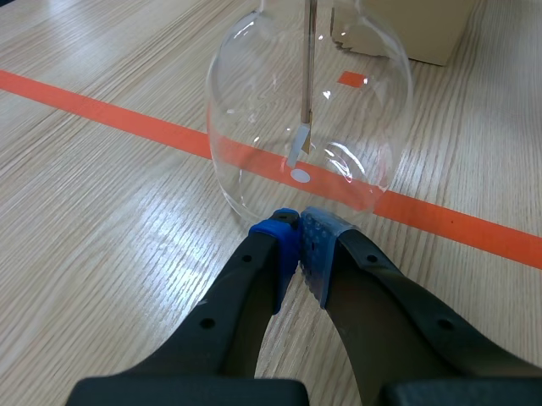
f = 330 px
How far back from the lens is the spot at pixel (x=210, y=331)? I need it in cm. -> 7.8
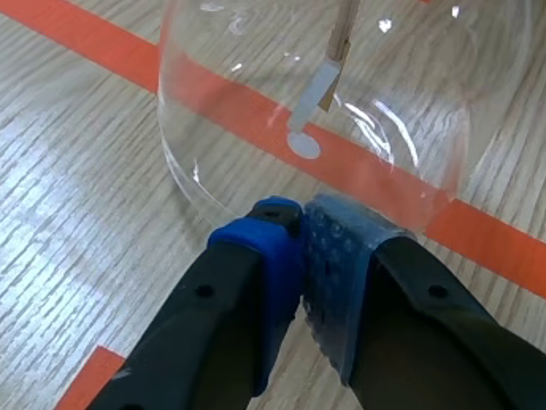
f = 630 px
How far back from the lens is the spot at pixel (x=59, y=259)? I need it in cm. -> 17.6
